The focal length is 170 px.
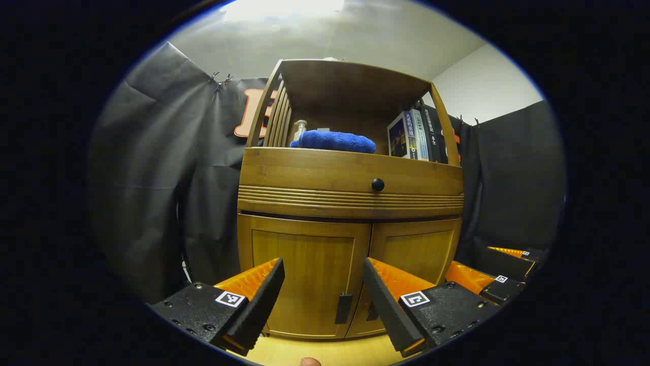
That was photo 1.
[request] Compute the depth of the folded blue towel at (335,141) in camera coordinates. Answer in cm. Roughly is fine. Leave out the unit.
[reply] 33
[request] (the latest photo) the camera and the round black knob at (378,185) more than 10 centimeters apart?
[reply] yep
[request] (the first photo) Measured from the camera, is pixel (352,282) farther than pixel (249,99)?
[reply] nope
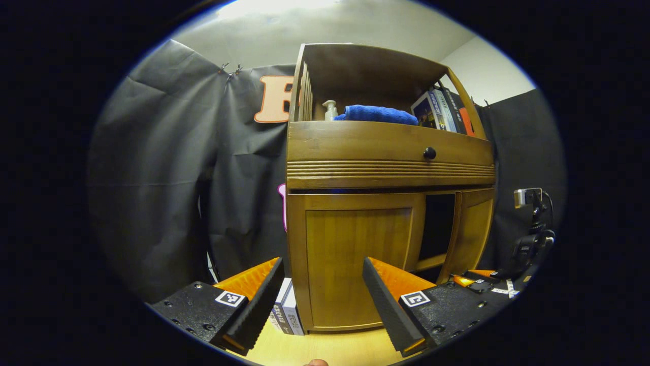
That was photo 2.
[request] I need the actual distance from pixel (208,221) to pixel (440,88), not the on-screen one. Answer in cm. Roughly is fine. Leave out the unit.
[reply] 105
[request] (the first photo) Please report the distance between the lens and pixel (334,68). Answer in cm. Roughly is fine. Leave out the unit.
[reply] 42
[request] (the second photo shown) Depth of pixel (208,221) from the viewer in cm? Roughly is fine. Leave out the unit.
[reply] 48
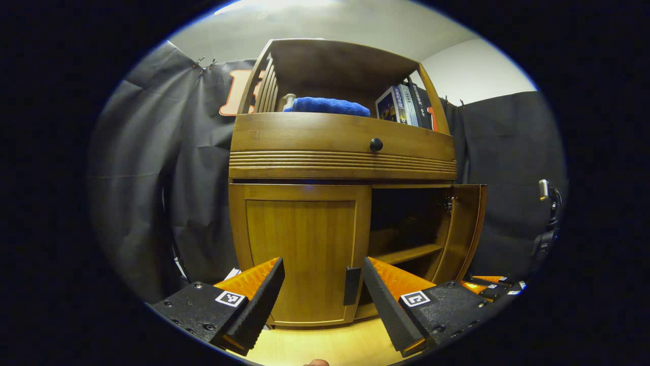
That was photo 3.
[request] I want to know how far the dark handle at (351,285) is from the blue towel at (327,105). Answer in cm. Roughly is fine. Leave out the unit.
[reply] 45
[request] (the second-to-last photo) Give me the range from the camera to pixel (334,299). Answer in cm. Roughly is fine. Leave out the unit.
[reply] 30
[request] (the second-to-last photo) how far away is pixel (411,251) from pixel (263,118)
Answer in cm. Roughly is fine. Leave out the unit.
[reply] 76
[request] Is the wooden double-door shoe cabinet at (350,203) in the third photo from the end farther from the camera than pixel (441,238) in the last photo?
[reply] nope
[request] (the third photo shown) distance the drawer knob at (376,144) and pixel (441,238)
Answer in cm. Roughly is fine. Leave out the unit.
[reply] 36
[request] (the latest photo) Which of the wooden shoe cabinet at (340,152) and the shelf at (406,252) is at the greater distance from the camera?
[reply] shelf
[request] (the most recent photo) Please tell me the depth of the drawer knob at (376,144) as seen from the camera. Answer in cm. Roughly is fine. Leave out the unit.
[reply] 28
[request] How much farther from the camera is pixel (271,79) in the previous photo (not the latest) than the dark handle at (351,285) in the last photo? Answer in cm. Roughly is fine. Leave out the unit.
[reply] 35
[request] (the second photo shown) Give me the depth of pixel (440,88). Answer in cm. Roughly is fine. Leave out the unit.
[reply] 39
